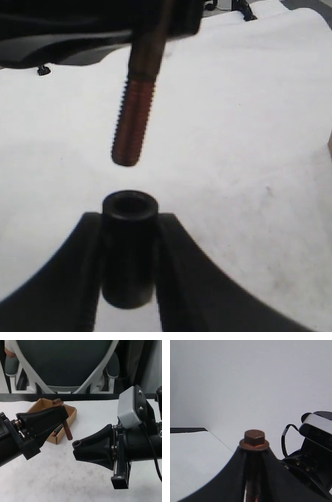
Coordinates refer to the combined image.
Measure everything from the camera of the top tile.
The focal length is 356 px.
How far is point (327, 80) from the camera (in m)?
0.525
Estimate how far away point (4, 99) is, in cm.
60.4
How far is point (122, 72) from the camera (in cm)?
61.6
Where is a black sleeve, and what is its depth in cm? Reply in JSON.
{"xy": [130, 251], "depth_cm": 10.6}
